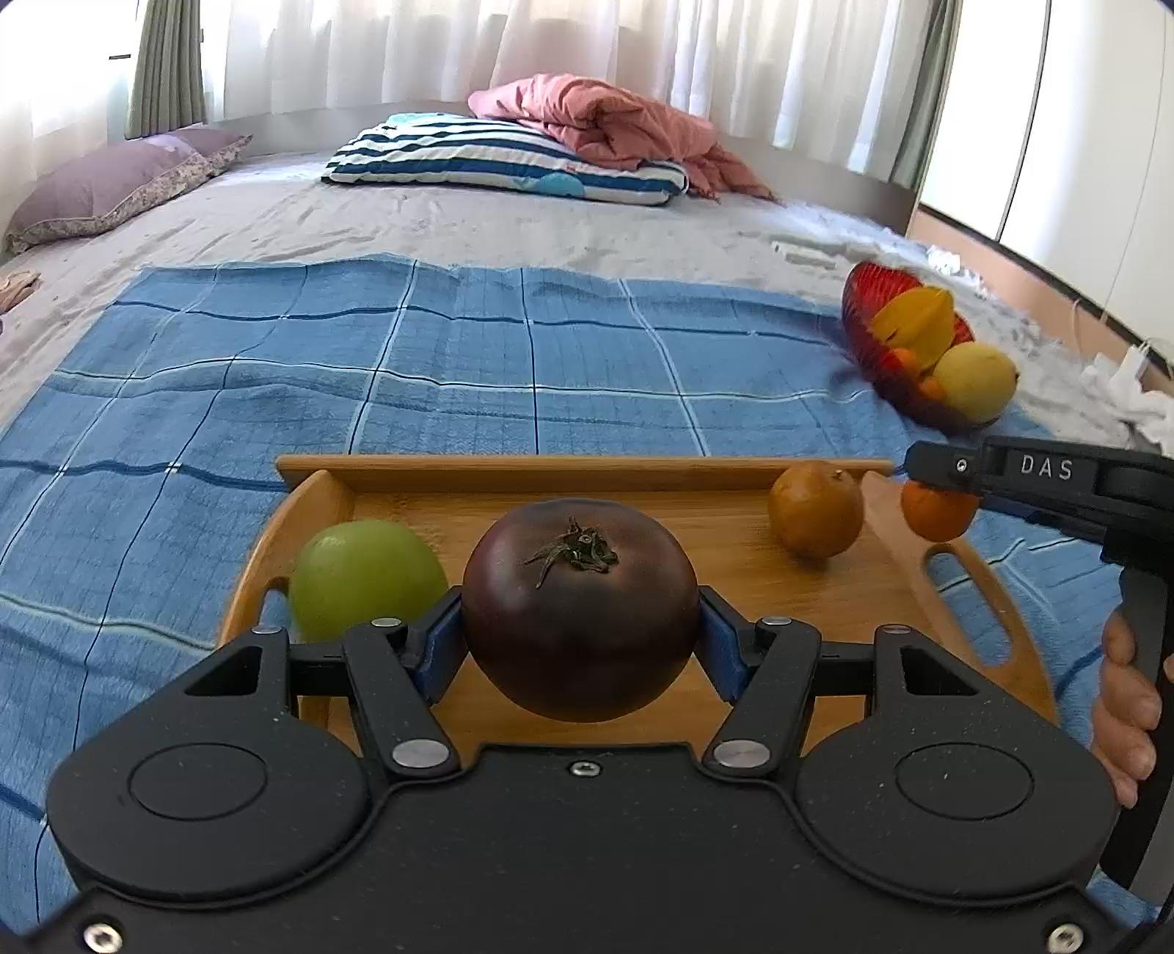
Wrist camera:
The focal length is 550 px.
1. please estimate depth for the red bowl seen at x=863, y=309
481 mm
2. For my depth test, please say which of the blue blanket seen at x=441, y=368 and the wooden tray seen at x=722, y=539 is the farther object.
the blue blanket
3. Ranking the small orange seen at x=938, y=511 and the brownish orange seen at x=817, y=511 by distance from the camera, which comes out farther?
the brownish orange
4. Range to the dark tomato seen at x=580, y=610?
115 mm
